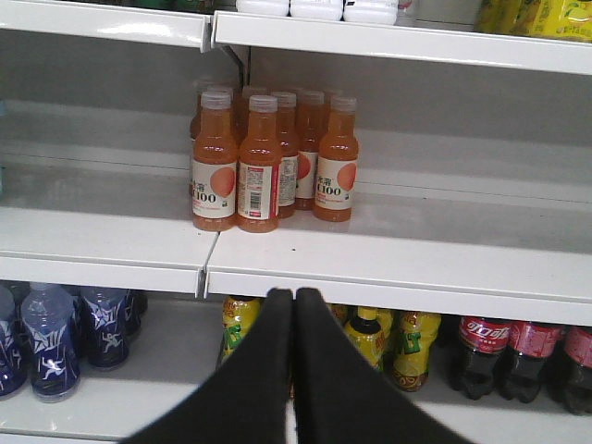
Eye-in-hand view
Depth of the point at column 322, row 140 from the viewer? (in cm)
72.4
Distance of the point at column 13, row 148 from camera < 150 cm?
Yes
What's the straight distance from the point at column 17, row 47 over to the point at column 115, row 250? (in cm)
47.3
